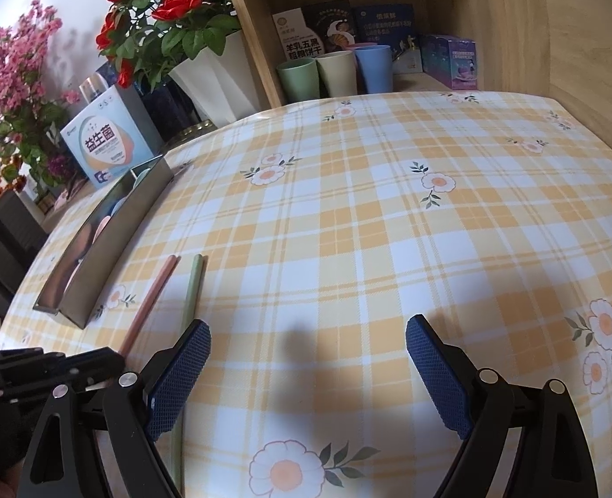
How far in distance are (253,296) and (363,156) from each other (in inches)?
7.14

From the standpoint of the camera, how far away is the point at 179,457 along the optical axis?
110 mm

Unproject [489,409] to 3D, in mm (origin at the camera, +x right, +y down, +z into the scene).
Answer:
(51, 44, 52)

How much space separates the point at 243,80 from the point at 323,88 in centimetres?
14.7

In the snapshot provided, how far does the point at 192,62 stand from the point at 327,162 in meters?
0.308

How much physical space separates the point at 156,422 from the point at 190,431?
0.283 ft

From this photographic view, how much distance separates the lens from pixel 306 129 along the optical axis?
35.8 centimetres

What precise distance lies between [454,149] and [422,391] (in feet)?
0.786

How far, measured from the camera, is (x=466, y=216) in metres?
0.175

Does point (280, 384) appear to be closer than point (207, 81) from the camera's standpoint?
Yes

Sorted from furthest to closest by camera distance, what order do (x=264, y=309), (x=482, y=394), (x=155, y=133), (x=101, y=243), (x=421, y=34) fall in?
(x=155, y=133) > (x=421, y=34) > (x=101, y=243) > (x=264, y=309) > (x=482, y=394)

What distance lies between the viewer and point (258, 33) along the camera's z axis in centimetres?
32.5

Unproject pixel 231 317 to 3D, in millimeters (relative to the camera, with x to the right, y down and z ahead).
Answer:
(-50, 46, 173)

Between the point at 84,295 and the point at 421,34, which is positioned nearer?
the point at 84,295

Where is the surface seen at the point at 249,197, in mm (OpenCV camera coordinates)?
(-57, -52, 269)

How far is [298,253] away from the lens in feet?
0.647

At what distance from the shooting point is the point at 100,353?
0.149 m

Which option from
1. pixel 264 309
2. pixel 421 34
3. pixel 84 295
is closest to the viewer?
pixel 264 309

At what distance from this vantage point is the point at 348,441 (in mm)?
104

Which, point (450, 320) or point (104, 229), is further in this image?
point (104, 229)

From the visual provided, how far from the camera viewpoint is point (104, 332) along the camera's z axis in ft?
0.636

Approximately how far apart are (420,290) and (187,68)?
1.532ft

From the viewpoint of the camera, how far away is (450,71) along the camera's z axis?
408 millimetres
